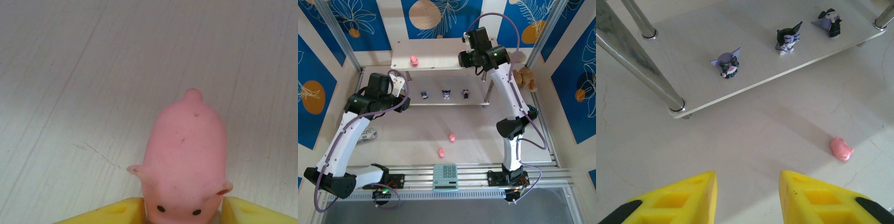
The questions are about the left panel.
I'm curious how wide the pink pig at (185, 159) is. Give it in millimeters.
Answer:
30 mm
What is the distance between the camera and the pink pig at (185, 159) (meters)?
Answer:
0.074 m
